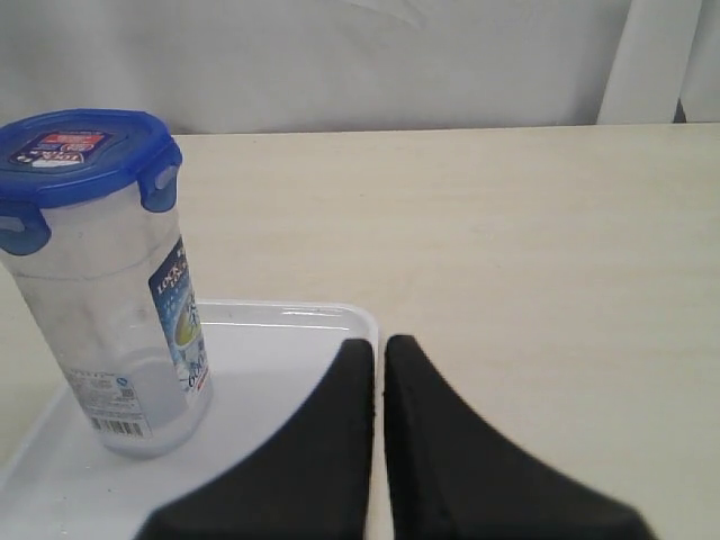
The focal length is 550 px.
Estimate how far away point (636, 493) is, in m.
0.291
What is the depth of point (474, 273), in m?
0.451
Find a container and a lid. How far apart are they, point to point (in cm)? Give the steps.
Container: pixel (125, 326), depth ≈ 24.1 cm
Lid: pixel (82, 154), depth ≈ 21.1 cm
Difference across the image ≈ 6.9 cm
Depth difference = 24.1 − 21.1 = 3.0 cm
Distance = √(difference across the image² + depth difference²) = √(6.9² + 3.0²) = 7.5 cm
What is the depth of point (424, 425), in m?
0.079
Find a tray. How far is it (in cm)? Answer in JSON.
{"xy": [270, 371], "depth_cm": 36.4}
